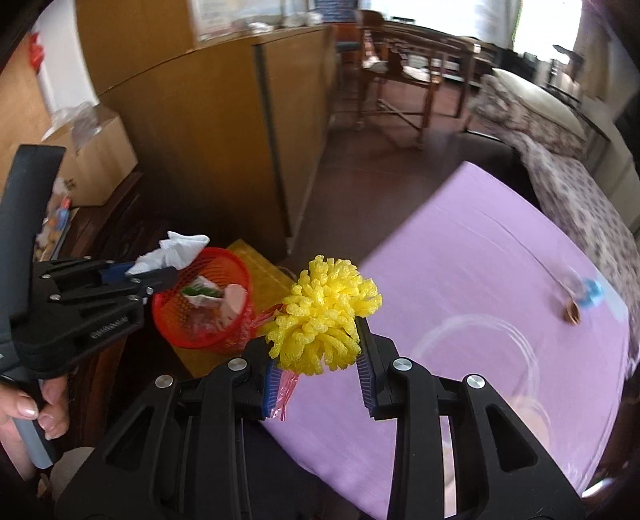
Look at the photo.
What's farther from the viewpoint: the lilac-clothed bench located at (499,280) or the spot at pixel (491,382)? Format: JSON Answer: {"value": "lilac-clothed bench located at (499,280)"}
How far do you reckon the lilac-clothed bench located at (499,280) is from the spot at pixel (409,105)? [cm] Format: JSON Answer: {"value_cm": 206.0}
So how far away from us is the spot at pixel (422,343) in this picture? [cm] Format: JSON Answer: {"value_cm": 20.7}
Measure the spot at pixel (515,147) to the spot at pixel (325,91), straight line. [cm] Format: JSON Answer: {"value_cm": 101.4}
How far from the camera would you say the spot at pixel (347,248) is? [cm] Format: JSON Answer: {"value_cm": 89.2}
